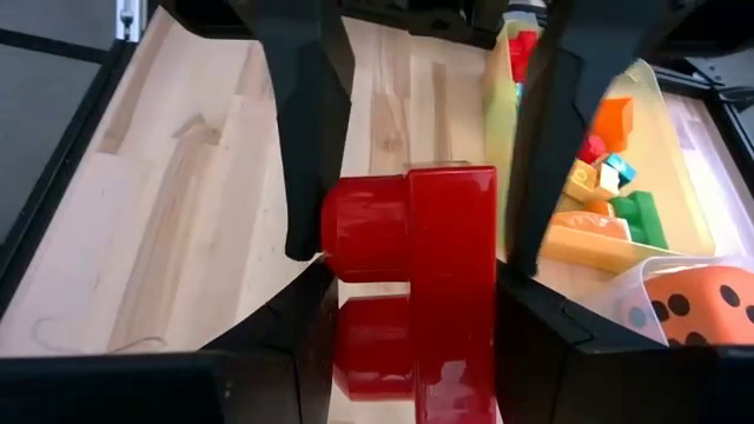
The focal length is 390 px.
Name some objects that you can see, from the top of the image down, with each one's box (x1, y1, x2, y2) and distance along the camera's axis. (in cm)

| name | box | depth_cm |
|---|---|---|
| yellow plastic bin | [483, 21, 715, 273] | 41.5 |
| green toy block | [610, 191, 668, 250] | 37.4 |
| orange toy block | [584, 199, 615, 218] | 37.2 |
| clear plastic container | [575, 256, 754, 345] | 28.1 |
| orange dice | [646, 266, 754, 346] | 27.1 |

